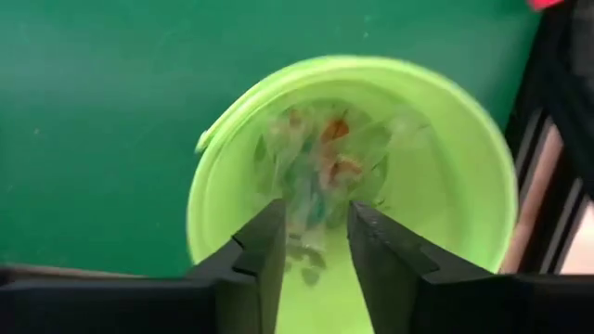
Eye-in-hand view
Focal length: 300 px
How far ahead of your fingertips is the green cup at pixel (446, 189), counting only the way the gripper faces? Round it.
It's 6 centimeters.
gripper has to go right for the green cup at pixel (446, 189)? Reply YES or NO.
YES.
